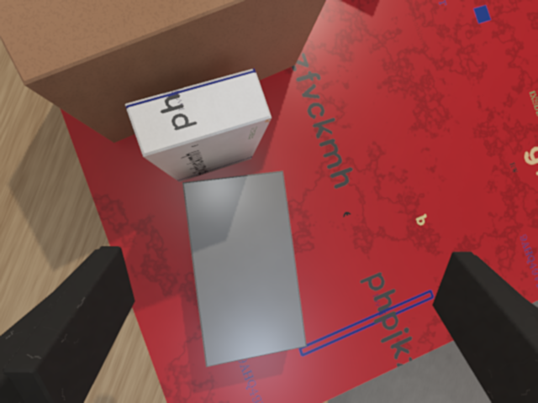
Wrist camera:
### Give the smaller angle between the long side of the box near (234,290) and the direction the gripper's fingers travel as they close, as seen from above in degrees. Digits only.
81

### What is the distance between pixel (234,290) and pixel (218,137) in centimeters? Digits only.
8.3

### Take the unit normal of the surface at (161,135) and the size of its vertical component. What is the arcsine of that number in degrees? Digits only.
90

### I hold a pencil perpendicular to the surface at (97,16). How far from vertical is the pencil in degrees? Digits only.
0

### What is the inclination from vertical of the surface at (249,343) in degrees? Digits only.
90

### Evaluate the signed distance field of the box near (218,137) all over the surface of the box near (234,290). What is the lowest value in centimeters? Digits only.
0.5

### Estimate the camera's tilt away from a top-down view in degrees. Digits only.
9

